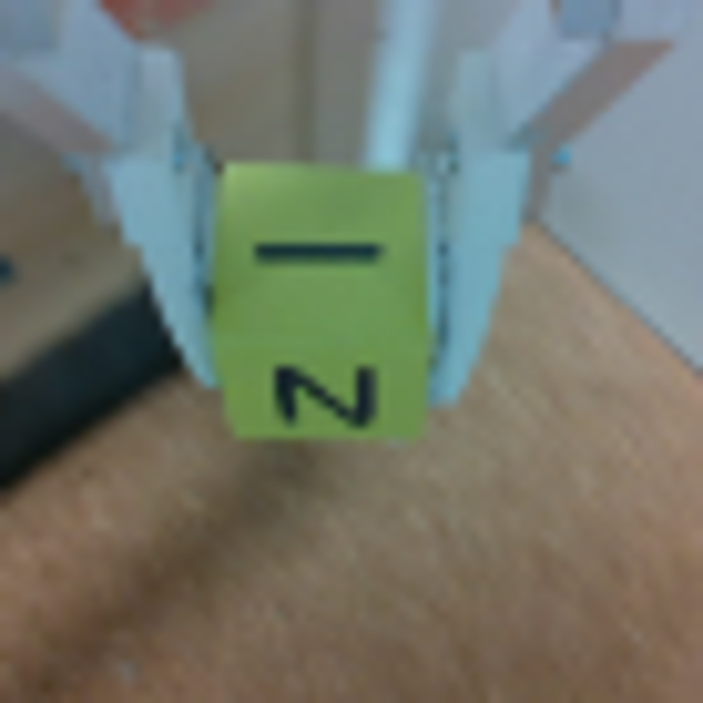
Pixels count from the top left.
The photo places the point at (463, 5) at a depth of 447 millimeters.
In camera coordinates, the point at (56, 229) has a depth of 350 millimeters.
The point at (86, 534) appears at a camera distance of 437 millimeters.
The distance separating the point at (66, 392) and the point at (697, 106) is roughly 271 millimeters.
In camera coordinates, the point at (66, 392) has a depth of 300 millimeters.
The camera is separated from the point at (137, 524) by 440 millimeters.
